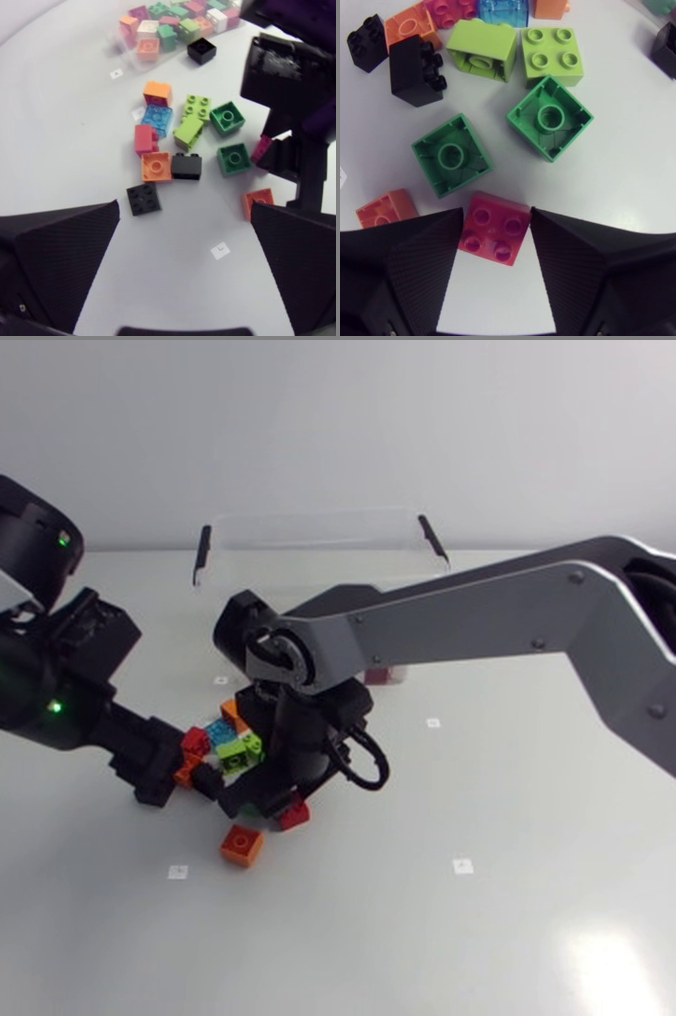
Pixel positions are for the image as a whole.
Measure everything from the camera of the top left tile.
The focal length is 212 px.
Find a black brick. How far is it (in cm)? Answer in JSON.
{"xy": [144, 198], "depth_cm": 22.2}
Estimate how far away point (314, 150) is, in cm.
15.4
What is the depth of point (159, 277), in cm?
21.1
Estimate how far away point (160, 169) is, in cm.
22.8
